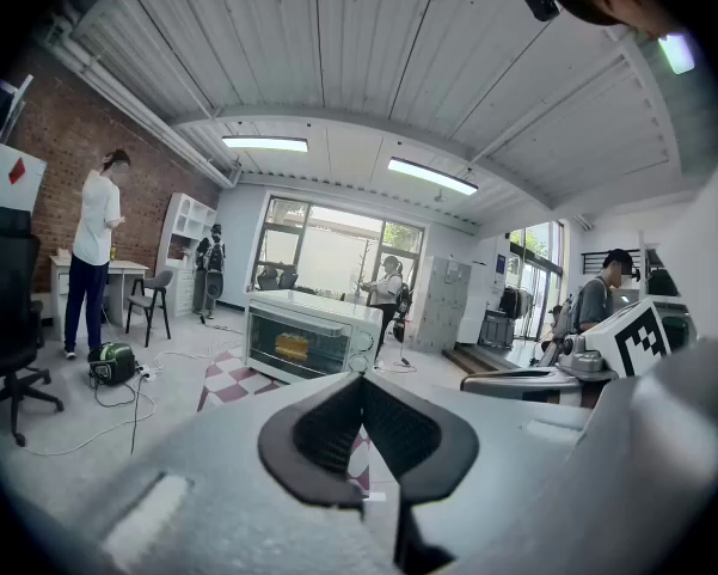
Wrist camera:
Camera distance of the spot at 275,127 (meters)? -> 1.76
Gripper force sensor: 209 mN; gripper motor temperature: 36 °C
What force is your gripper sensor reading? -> 209 mN
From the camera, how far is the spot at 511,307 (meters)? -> 3.44
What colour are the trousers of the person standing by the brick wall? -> Dark blue
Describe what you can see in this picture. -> Your black gripper fingers are in front of a white toaster oven with something yellow inside, in a bright room with a brick wall, large windows, desks, chairs and several people.
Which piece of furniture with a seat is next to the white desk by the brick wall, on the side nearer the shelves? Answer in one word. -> Chair
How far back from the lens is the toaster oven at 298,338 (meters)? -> 0.54
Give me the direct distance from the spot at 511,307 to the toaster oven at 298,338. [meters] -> 4.72
